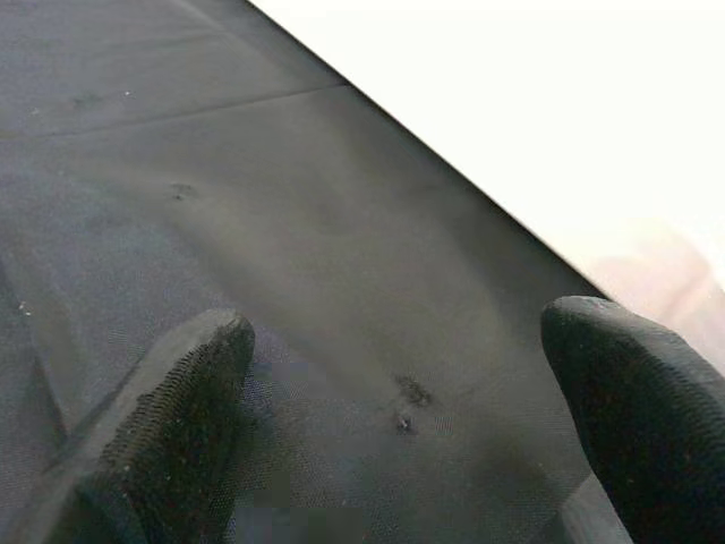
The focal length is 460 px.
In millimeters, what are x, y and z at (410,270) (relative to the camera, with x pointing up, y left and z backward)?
(1, -16, -161)

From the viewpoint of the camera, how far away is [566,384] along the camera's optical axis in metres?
0.094

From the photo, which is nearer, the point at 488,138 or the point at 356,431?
the point at 356,431

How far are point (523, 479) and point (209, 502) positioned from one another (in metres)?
0.066

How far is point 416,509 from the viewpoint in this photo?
100mm

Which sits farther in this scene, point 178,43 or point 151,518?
point 178,43

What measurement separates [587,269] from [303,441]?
100mm

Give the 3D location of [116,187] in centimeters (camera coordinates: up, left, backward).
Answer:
(3.0, 8.6, -15.9)

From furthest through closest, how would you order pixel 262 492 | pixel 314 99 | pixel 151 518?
1. pixel 314 99
2. pixel 262 492
3. pixel 151 518

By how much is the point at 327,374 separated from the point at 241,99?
16.3cm

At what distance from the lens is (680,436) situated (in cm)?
6.2

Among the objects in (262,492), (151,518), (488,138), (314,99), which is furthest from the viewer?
(314,99)

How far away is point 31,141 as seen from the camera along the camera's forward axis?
0.168m

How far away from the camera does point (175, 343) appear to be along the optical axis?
0.076m

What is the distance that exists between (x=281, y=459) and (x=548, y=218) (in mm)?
108

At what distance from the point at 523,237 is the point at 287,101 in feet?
0.429

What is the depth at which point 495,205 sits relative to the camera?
0.164 metres

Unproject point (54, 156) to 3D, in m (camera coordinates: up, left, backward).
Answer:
(0.042, 0.112, -0.165)

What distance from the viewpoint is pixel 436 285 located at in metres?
0.155

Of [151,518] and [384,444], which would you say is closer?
[151,518]

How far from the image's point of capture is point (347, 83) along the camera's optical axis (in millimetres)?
207

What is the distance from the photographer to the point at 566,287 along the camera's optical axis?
6.11 inches

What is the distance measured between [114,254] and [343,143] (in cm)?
11.2
